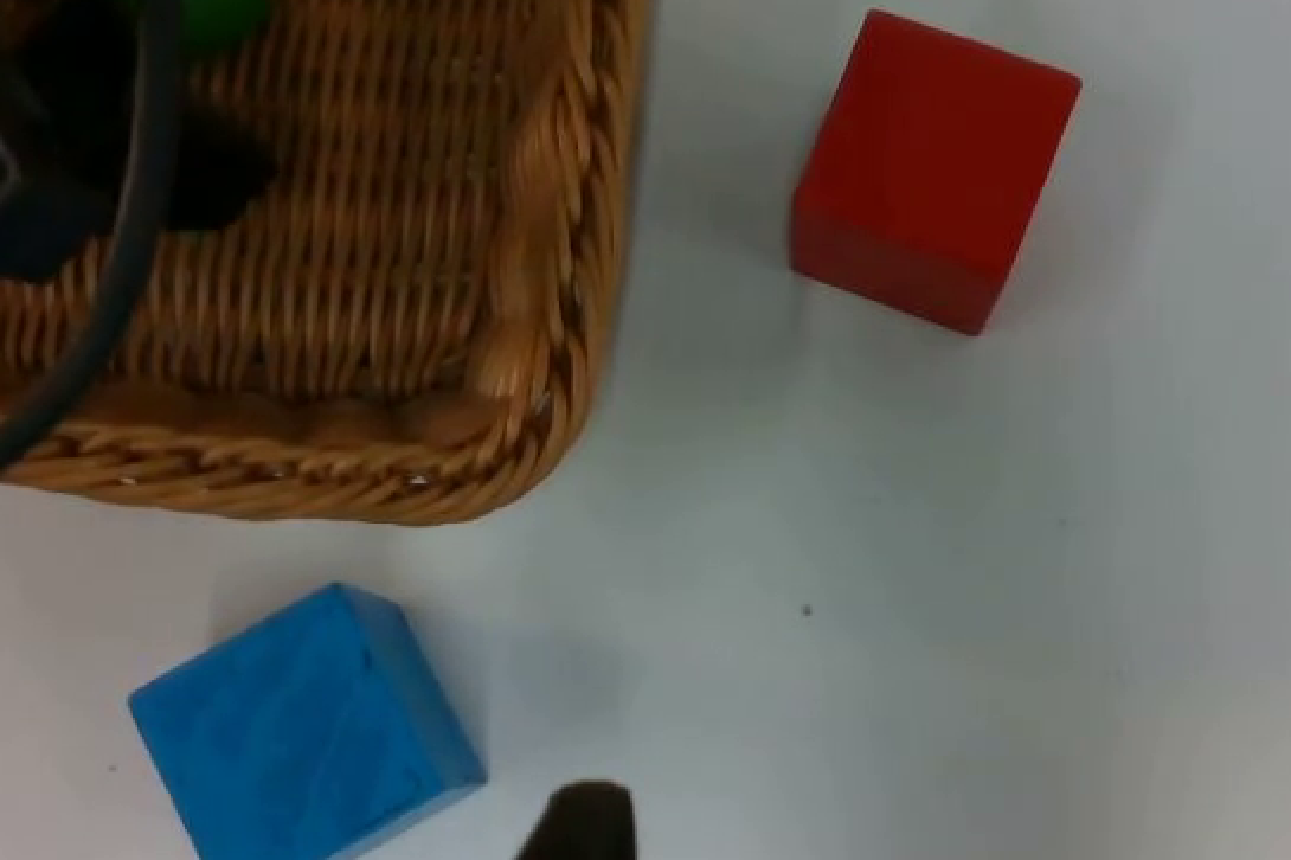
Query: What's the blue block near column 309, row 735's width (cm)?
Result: 6.1 cm.
